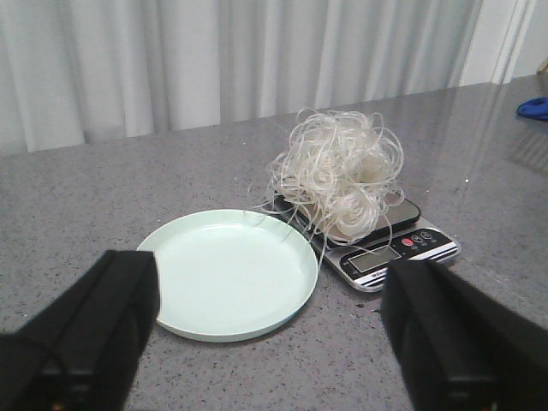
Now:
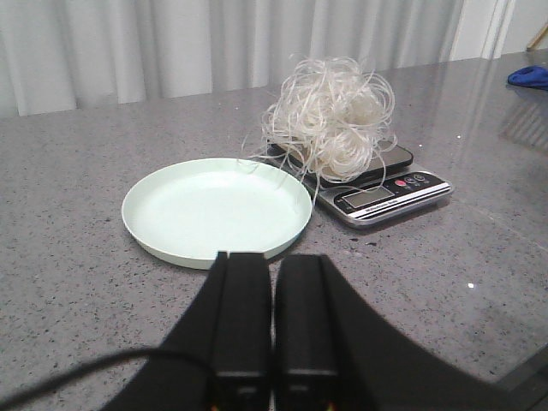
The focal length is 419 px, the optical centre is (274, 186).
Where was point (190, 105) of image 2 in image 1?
[198, 140]
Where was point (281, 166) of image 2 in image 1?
[288, 221]
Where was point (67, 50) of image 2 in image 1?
[76, 88]
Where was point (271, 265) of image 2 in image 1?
[275, 337]
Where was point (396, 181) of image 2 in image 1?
[403, 240]
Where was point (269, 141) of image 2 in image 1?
[276, 192]
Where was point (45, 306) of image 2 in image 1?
hidden
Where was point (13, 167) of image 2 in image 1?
[22, 214]
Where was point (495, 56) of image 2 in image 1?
[505, 81]
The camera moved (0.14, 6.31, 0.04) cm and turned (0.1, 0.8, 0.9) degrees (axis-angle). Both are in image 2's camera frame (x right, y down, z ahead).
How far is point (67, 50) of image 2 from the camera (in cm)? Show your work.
Match in image 1: (76, 88)
Lens distortion: small
Corrected for the turn = (76, 88) rotated by (-0.1, -0.8, -0.9) degrees = (67, 91)
Disparity in y = 91 − 50 = 41 px
Pixels from centre = 91 − 186 = -95 px
Depth = (focal length × move down − pixels from centre × move ahead) ÷ disparity = (419 × 6.31 − (-95) × 0.04) ÷ 41 = (2643.89 − (-3.8)) ÷ 41 = 2647.69 ÷ 41 = 64.6 cm
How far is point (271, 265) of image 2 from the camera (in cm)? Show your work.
Match in image 1: (275, 337)
Lens distortion: small
Corrected for the turn = (275, 337) rotated by (-0.1, -0.8, -0.9) degrees = (272, 338)
Disparity in y = 338 − 265 = 73 px
Pixels from centre = 338 − 186 = 152 px
Depth = (focal length × move down − pixels from centre × move ahead) ÷ disparity = (419 × 6.31 − 152 × 0.04) ÷ 73 = (2643.89 − 6.08) ÷ 73 = 2637.81 ÷ 73 = 36.1 cm
